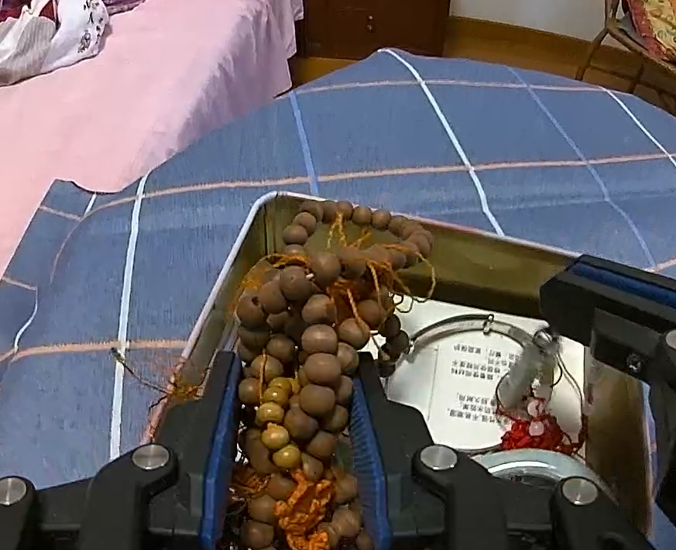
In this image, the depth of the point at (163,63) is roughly 0.648 m.
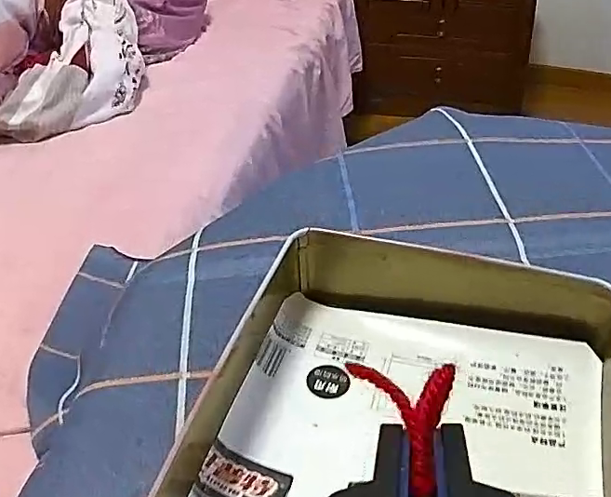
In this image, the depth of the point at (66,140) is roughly 0.808 m.
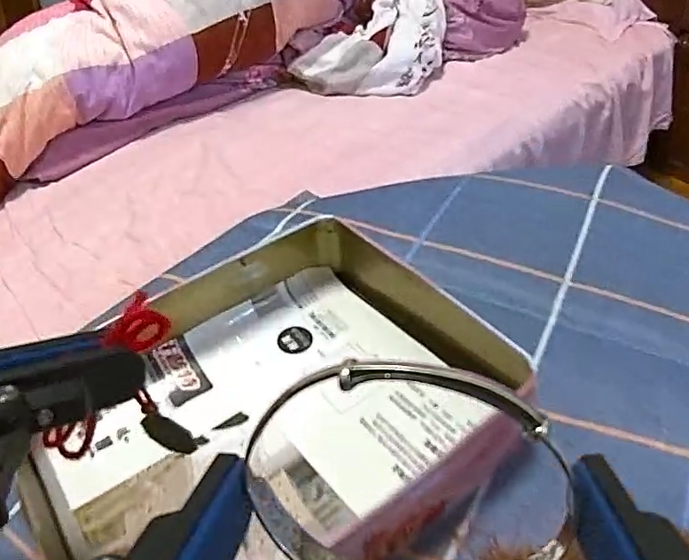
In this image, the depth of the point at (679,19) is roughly 1.276 m.
